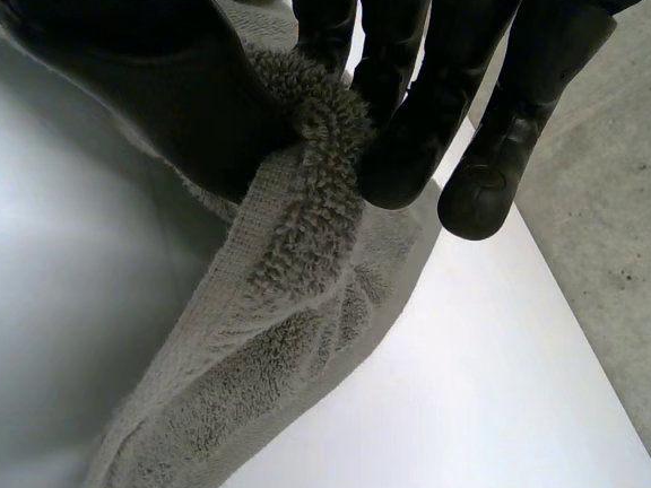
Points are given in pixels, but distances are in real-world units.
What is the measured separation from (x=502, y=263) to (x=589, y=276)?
0.549 feet

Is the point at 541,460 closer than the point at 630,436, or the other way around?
the point at 541,460

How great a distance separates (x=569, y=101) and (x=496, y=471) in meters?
0.495

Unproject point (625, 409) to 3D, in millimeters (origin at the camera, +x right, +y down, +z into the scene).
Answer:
(368, 203, 536)

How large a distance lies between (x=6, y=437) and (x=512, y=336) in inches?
15.50

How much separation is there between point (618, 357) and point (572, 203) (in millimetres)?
201

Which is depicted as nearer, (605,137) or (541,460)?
(541,460)

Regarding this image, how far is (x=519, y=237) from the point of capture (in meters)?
0.568

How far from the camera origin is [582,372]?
0.501m

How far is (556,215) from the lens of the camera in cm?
59.4

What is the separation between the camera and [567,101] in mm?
584

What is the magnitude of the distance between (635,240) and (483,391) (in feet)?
1.132

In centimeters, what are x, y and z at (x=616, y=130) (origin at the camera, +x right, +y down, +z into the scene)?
(36.4, -14.2, 54.6)

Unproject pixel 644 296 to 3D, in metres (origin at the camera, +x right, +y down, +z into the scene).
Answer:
(0.383, 0.063, 0.525)

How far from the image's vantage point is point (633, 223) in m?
0.533

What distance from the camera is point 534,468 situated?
331 mm

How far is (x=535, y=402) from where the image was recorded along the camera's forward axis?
15.15 inches

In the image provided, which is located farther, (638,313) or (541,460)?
(638,313)

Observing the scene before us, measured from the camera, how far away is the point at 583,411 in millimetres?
450

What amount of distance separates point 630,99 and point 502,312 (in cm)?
33.6

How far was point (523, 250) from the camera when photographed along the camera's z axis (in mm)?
560
